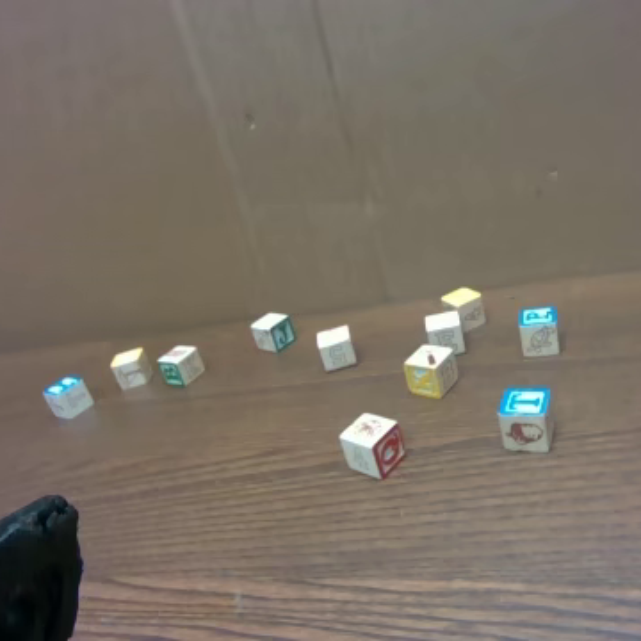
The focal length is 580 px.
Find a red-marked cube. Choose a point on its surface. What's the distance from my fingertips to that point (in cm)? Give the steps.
Where the fingertips would meet: at (380, 530), depth ≈ 9.5 cm
Red-marked cube: at (373, 444), depth ≈ 37.8 cm
Forward = object depth − fingertip depth = 37.8 − 9.5 = 28.3 cm
Right of the fingertips ≈ -0.5 cm
Down from the fingertips ≈ 4.8 cm
Total distance = √(forward² + right² + down²) = √(28.3² + (-0.5)² + 4.8²) = 28.7 cm
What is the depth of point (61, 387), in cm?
57.9
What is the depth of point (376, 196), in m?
0.610
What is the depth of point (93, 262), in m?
0.742
